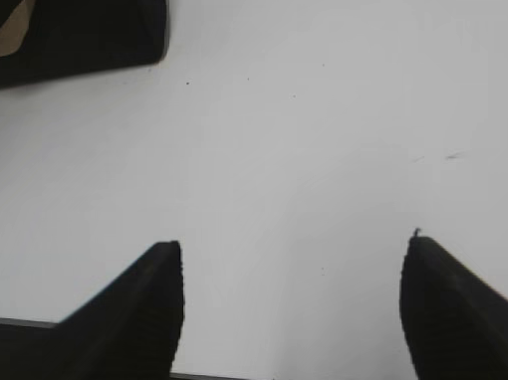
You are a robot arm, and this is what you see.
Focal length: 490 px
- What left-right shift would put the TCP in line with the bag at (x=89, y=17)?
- 16.0 cm to the left
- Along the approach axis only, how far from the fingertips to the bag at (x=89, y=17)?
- approx. 32.1 cm
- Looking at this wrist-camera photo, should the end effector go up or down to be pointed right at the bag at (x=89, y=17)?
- up
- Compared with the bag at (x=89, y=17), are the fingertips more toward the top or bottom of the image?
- bottom
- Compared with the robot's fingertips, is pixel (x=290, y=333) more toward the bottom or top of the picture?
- bottom
